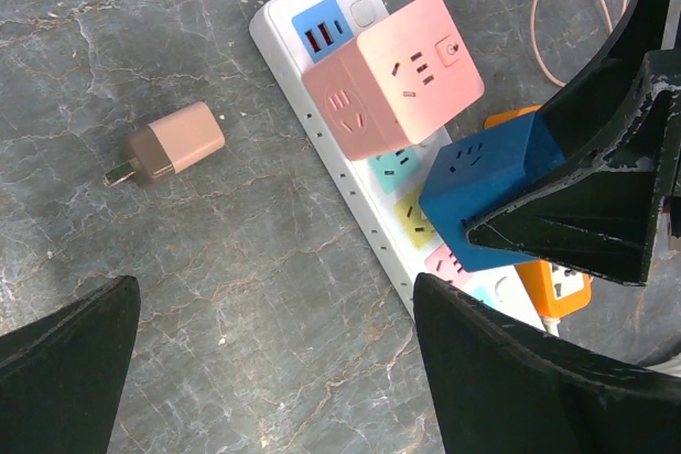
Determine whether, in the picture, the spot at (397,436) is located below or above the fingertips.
below
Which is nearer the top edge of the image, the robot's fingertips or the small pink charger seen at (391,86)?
the small pink charger seen at (391,86)
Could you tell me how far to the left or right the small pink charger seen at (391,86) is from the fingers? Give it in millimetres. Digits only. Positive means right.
55
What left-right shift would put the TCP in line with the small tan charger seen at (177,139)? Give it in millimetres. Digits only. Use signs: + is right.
-47
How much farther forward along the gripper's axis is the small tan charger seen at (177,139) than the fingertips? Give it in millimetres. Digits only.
99
